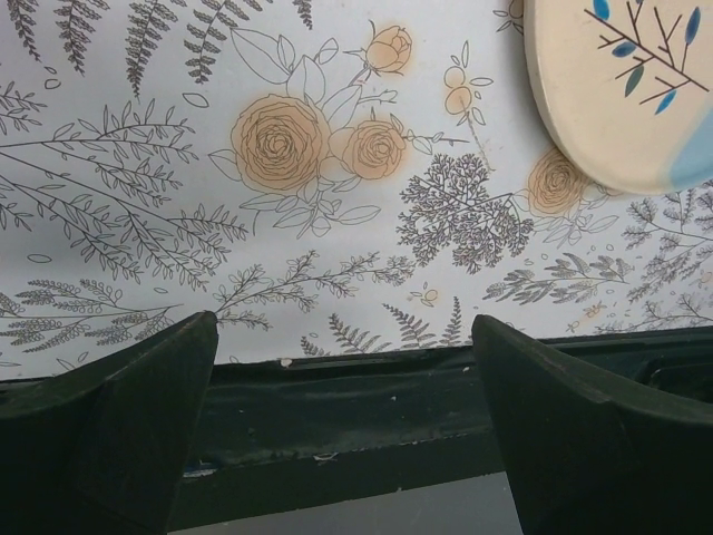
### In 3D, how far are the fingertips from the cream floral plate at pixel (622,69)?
6.8 in

